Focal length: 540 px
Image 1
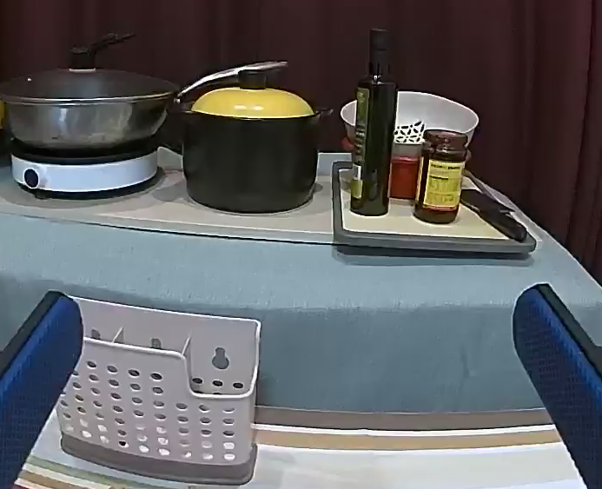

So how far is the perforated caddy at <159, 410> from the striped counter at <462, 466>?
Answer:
Approximately 0.289 m.
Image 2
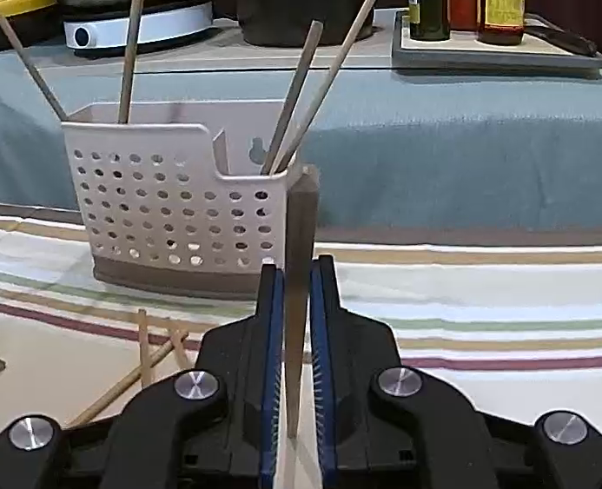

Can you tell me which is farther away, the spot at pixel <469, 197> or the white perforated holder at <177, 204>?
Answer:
The spot at pixel <469, 197> is further away.
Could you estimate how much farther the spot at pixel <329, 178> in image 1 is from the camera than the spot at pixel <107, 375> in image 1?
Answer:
Roughly 0.554 m.
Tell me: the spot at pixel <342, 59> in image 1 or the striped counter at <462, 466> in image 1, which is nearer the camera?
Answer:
The striped counter at <462, 466> in image 1, I think.
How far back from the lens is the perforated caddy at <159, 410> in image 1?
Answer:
Somewhere near 0.418 m.
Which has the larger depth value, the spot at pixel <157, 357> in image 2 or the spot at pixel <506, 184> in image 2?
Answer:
The spot at pixel <506, 184> in image 2, by depth.
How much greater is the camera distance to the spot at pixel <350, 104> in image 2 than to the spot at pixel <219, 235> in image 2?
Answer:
Something like 0.201 m.
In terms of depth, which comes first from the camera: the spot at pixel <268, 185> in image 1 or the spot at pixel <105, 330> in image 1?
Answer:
The spot at pixel <105, 330> in image 1, it seems.
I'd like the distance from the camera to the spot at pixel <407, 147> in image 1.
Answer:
0.782 m from the camera.
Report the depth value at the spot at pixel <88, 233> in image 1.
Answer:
Approximately 0.711 m.
